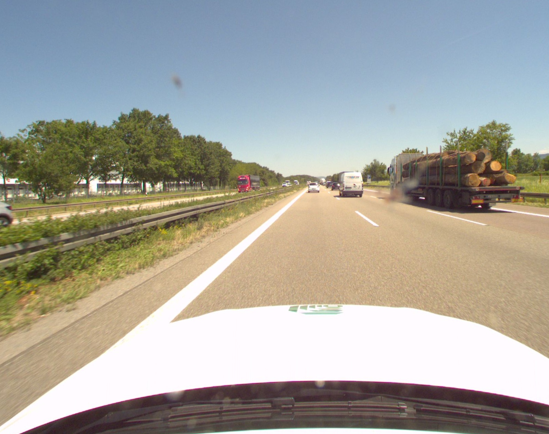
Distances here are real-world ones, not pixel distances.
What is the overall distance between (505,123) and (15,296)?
134ft

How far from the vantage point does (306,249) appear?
7712 mm

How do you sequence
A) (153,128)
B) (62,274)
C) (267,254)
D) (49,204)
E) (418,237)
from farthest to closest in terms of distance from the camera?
(153,128) > (49,204) > (418,237) > (267,254) > (62,274)

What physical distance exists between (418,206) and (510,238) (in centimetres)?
1175

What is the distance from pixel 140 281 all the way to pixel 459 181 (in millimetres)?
15738

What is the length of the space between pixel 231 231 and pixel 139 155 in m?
63.8

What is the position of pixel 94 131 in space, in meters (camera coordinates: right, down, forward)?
(-31.96, -15.47, 62.67)

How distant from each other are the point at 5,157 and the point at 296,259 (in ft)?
175

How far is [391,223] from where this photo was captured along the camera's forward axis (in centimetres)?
1171

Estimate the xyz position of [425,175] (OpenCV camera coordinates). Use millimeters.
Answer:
(11753, -3102, 24291)

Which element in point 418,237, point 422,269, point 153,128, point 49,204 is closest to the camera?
point 422,269

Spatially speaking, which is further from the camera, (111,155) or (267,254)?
(111,155)

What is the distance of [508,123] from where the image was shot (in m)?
32.2

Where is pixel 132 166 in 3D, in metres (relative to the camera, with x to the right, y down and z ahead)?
(-28.56, -10.54, 71.06)

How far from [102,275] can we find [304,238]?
15.7 ft

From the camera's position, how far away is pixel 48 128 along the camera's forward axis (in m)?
66.2

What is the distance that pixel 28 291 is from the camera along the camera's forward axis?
5046 millimetres

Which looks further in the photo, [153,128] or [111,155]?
[153,128]

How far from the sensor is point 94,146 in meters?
61.8

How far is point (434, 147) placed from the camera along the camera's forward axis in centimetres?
1907

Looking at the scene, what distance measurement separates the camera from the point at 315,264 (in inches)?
247

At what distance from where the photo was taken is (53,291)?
5.37 m

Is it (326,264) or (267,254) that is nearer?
(326,264)
